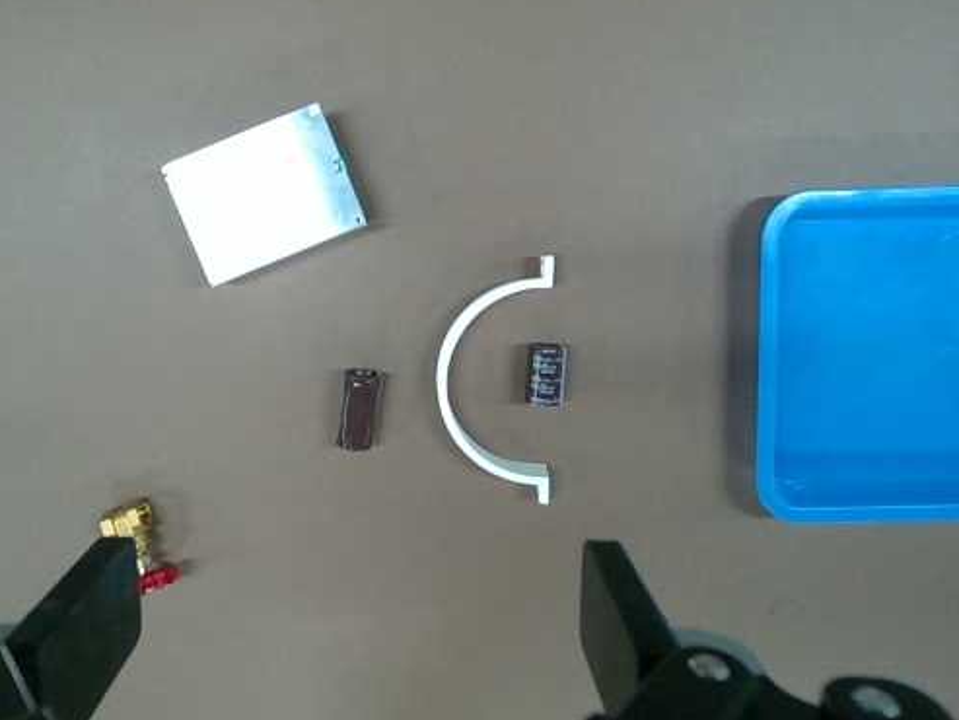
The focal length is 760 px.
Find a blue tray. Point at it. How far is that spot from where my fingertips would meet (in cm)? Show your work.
Where the fingertips would meet: pixel (359, 581), depth ≈ 16.4 cm
Blue tray: pixel (891, 288), depth ≈ 60.4 cm
Forward = object depth − fingertip depth = 60.4 − 16.4 = 44.0 cm
Right of the fingertips ≈ 40.2 cm
Down from the fingertips ≈ -6.8 cm
Distance = √(forward² + right² + down²) = √(44.0² + 40.2² + (-6.8)²) = 60.0 cm
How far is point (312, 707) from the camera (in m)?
0.66
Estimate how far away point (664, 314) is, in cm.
61.2
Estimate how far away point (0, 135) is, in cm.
60.7
